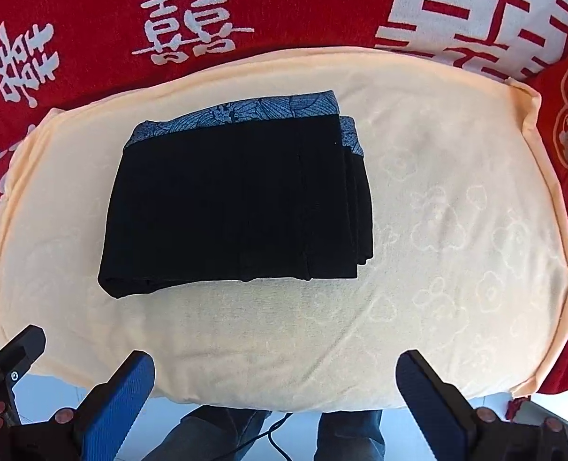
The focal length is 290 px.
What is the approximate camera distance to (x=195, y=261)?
10.08 inches

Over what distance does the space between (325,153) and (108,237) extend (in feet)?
0.81

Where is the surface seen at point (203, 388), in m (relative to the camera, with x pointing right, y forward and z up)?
(-0.098, 0.306, -0.190)

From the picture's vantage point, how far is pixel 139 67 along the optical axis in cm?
36.7

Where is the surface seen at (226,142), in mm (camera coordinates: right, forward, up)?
(-57, 279, 90)

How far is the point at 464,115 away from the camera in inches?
13.26

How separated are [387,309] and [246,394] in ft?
0.63

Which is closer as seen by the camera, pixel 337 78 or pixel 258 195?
pixel 258 195

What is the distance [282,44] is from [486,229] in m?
0.37

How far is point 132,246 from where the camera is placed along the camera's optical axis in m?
0.27

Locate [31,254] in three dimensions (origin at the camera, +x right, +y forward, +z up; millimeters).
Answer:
(-419, 347, -22)

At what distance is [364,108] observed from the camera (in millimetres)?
351

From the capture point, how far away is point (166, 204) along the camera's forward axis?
0.28 metres

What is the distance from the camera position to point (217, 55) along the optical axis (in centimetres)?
37.0

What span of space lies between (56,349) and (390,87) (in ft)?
2.06

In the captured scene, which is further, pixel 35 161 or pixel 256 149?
pixel 35 161

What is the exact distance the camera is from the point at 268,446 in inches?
27.24

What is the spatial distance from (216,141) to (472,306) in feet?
1.10

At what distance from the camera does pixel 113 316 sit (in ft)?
1.05

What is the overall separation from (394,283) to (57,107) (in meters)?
0.65
